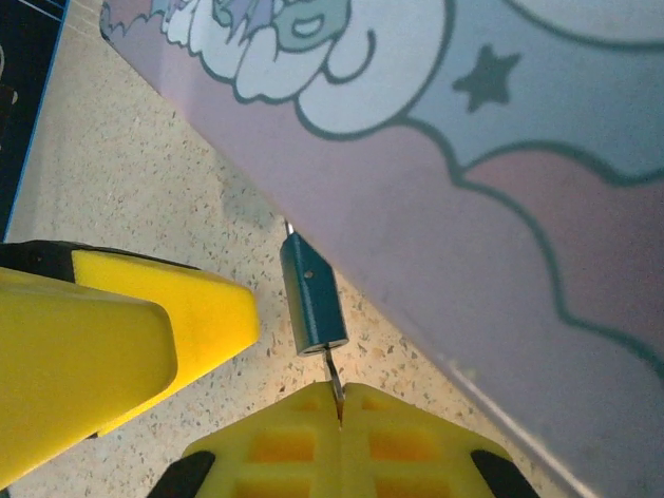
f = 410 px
How far from the point at (279, 404) is the point at (117, 170)? Use millimeters.

Approximately 282 mm

The point at (89, 374) vs the point at (136, 265): is the first one farther from the camera? Reply YES or NO.

NO

From where this photo was taken, how far away is the point at (332, 386)? Use millimeters.

Approximately 87 mm

How long would a straight line from the point at (77, 298) to the point at (136, 265) be? Use millimeters.

Approximately 62 mm

